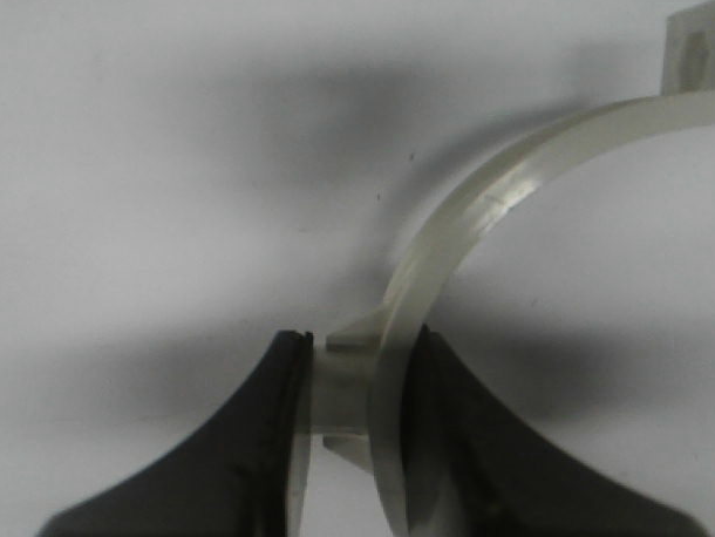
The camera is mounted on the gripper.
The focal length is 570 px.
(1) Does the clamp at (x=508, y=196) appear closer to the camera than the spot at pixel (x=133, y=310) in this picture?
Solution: yes
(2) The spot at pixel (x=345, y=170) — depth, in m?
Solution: about 0.150 metres
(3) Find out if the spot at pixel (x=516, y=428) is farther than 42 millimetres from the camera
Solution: yes
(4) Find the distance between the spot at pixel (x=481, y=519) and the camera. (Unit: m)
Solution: about 0.066 metres
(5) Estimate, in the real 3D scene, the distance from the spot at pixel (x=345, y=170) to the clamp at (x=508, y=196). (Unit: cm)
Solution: about 5.4 centimetres
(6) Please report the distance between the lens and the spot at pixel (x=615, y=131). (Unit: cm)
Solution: about 10.5 centimetres
